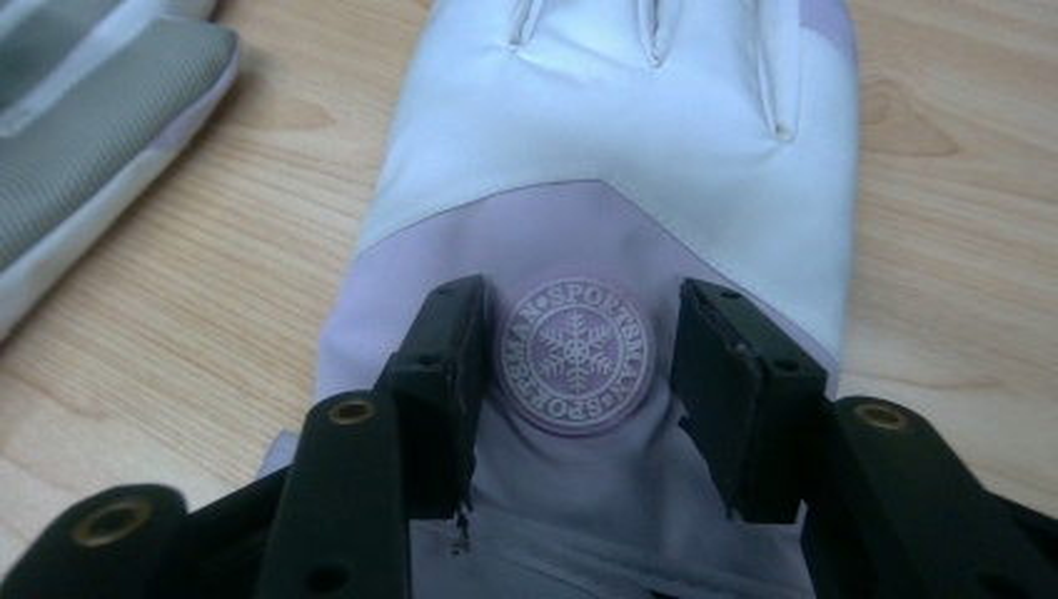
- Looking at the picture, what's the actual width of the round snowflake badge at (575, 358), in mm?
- Roughly 28 millimetres.
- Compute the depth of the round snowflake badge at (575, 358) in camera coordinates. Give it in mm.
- About 98 millimetres.
